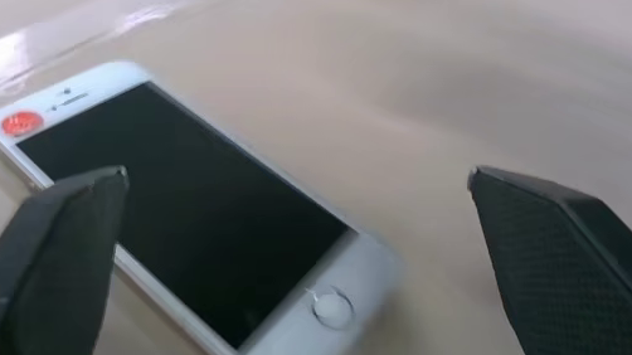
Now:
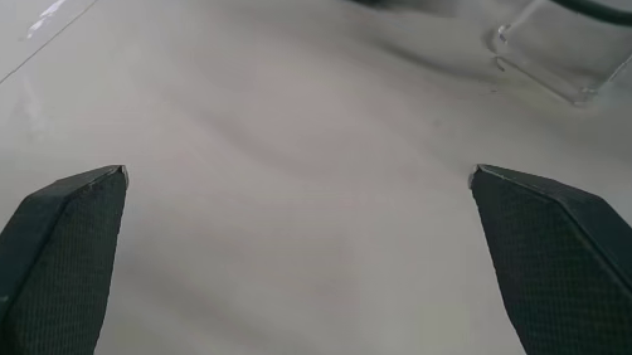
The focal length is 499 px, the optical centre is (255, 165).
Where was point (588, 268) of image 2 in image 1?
on the gripper
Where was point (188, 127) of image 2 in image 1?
out of view
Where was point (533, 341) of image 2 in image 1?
on the gripper
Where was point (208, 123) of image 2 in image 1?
out of view
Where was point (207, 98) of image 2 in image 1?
out of view
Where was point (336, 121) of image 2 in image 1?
out of view
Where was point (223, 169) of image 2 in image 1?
out of view
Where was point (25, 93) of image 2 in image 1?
out of view
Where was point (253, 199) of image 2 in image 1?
out of view
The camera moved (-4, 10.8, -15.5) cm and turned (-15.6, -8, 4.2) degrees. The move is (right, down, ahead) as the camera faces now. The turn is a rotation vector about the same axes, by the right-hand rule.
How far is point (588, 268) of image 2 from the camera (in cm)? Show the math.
Match in image 1: it moves with the camera, so can't triangulate
Estimated depth ≈ 6.5 cm
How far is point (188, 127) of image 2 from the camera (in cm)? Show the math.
Match in image 1: out of view, so can't triangulate
Estimated depth ≈ 23.2 cm
